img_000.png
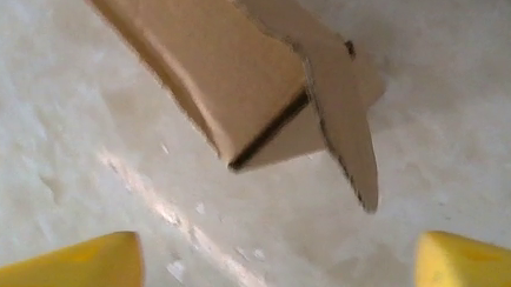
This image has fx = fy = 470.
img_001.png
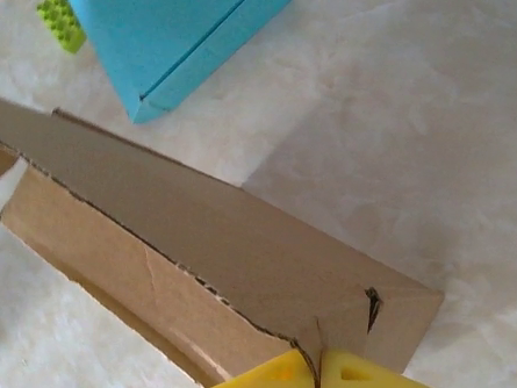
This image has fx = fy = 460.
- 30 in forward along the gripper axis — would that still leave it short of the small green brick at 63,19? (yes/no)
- no
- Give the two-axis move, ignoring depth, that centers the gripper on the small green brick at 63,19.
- 8.6 in left and 1.8 in up
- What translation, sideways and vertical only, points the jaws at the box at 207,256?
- 1.0 in left and 0.6 in up
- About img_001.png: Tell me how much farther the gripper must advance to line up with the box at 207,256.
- 0.8 in
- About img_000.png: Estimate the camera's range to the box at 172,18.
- 5.8 in
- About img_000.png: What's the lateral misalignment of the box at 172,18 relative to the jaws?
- 1.3 in left
